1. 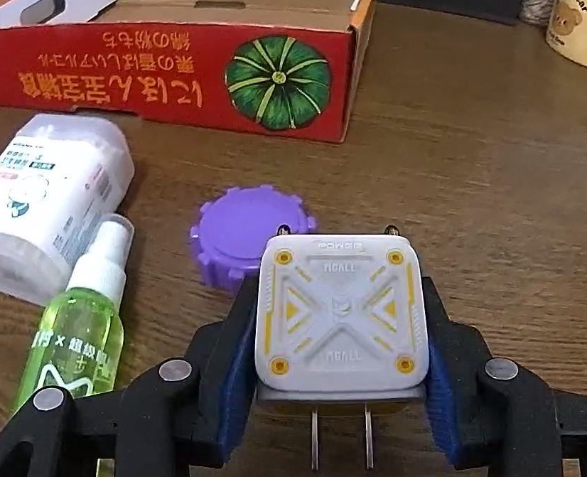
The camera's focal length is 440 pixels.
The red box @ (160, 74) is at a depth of 23 centimetres.
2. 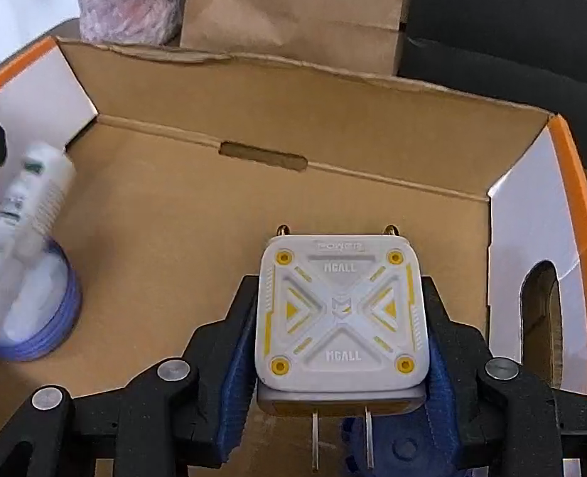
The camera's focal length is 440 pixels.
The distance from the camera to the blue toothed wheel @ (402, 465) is 15 centimetres.
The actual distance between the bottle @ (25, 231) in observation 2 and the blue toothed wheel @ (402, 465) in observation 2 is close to 19 centimetres.
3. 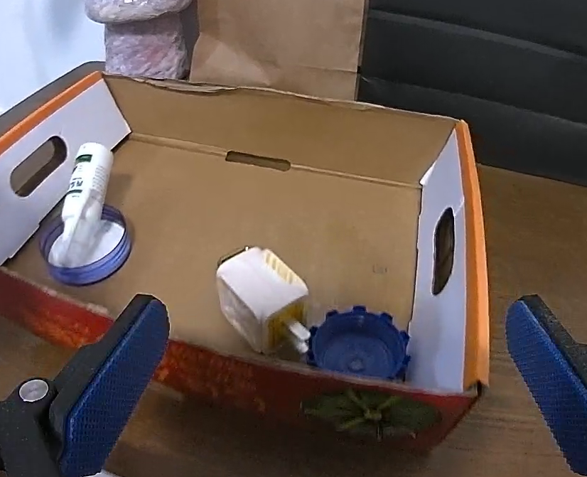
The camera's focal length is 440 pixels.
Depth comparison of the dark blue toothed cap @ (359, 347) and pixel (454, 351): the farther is the dark blue toothed cap @ (359, 347).
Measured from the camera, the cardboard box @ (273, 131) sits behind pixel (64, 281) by 9 centimetres.
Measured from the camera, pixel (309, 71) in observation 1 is 21 centimetres away.
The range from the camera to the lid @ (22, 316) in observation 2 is 18 centimetres.
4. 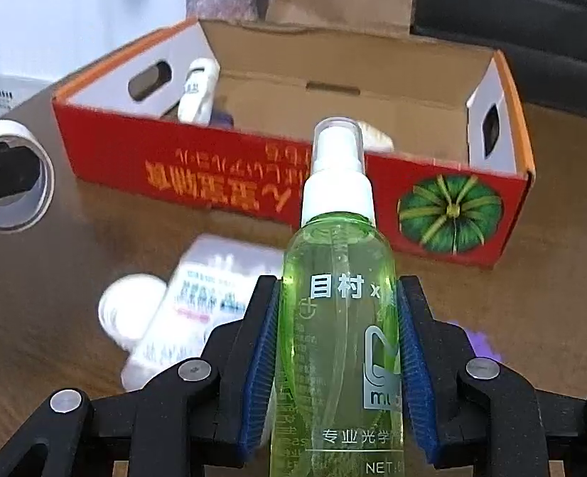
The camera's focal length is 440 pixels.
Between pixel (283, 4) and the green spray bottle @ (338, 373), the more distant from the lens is pixel (283, 4).
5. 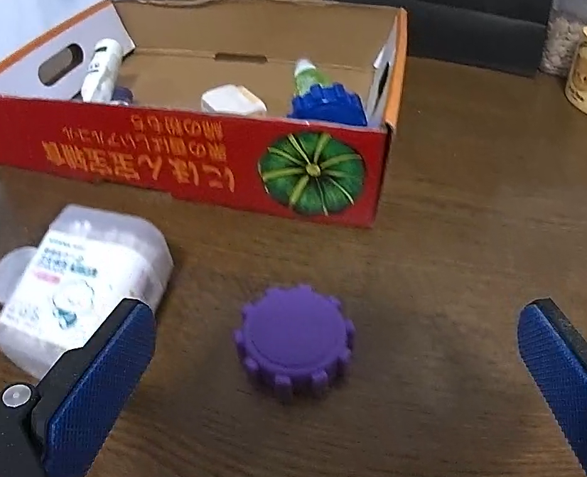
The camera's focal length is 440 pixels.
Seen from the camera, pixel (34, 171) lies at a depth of 30 centimetres.
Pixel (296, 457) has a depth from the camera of 17 centimetres.
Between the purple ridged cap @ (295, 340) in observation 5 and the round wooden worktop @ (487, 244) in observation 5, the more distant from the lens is the round wooden worktop.
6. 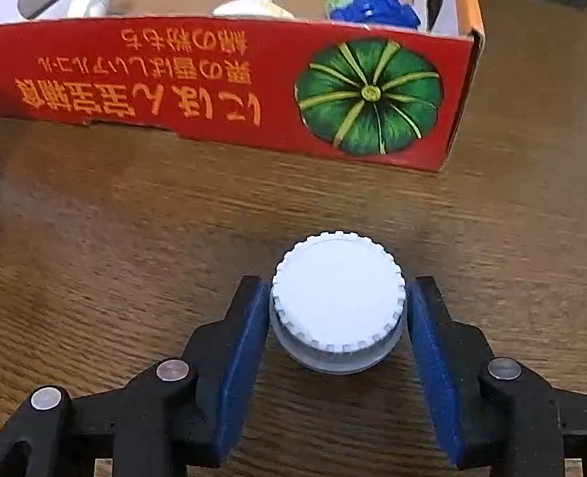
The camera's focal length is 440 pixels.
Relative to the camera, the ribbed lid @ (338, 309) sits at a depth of 11 centimetres.
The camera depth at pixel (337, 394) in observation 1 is 9 centimetres.
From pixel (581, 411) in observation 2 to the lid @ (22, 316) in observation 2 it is 22 centimetres.
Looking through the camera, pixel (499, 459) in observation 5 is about 16 centimetres away.
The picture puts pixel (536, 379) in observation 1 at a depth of 7 centimetres.
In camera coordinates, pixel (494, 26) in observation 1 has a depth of 39 centimetres.
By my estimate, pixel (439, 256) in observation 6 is 16 centimetres from the camera.
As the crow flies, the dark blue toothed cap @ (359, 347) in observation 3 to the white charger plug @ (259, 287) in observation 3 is 6 centimetres.
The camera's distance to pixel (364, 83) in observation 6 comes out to 16 centimetres.
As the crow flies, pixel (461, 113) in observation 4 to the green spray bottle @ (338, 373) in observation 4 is 37 centimetres.
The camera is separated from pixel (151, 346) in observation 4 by 17 centimetres.
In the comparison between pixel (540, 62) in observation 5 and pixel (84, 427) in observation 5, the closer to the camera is pixel (84, 427) in observation 5.
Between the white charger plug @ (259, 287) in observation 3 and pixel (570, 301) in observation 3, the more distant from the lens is pixel (570, 301) in observation 3.
